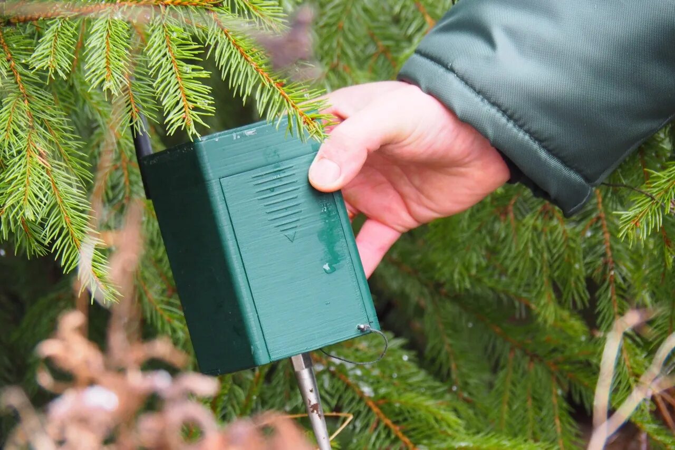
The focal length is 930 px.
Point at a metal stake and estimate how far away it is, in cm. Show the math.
Location: (311, 398)
Opposite edges: (299, 354), (325, 449)
Size in the image = √((325 - 299)² + (449 - 354)²) = 98 px
True size ≈ 4.9 cm
Depth = focal length × true size / size in the image = 930 × 4.9 / 98 = 46.5 cm
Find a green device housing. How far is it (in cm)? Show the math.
Location: (257, 248)
Opposite edges: (200, 139), (309, 349)
Size in the image = √((309 - 200)² + (349 - 139)²) = 237 px
True size ≈ 11.7 cm
Depth = focal length × true size / size in the image = 930 × 11.7 / 237 = 45.9 cm
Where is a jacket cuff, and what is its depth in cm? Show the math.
Location: (499, 132)
Opposite edges: (410, 57), (583, 202)
Size in the image = √((583 - 410)² + (202 - 57)²) = 226 px
True size ≈ 12.4 cm
Depth = focal length × true size / size in the image = 930 × 12.4 / 226 = 51.0 cm
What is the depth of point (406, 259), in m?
0.727
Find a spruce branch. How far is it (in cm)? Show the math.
Location: (261, 78)
Opposite edges: (199, 28), (323, 136)
Size in the image = √((323 - 199)² + (136 - 28)²) = 164 px
True size ≈ 7.2 cm
Depth = focal length × true size / size in the image = 930 × 7.2 / 164 = 40.8 cm
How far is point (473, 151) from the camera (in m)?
0.552
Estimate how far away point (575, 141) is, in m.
0.508
